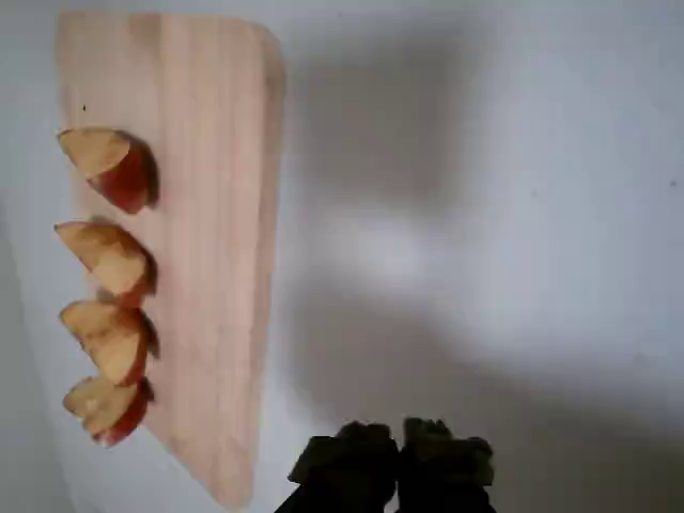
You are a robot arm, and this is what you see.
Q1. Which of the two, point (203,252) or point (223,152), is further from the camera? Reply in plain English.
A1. Point (203,252), I'd say.

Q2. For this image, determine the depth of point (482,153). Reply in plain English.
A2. It's roughly 2.8 inches from the lens.

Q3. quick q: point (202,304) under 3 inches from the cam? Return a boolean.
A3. false

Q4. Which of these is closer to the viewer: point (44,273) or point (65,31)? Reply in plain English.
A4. Point (65,31) sits closer.

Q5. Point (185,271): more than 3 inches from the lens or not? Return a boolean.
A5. true

